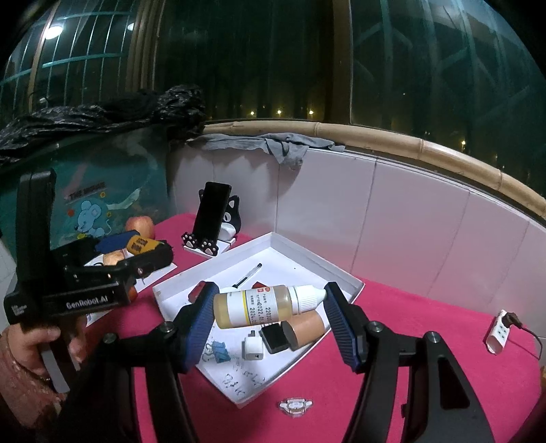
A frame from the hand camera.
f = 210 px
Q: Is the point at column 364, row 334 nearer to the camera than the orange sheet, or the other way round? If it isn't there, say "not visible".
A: not visible
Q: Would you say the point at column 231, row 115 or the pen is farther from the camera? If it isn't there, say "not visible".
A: point at column 231, row 115
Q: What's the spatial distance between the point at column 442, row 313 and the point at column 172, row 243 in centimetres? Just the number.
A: 66.4
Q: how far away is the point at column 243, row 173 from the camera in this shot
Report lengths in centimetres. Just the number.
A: 48.5
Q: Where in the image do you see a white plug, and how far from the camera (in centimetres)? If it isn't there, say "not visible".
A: column 253, row 347, 25.7 cm
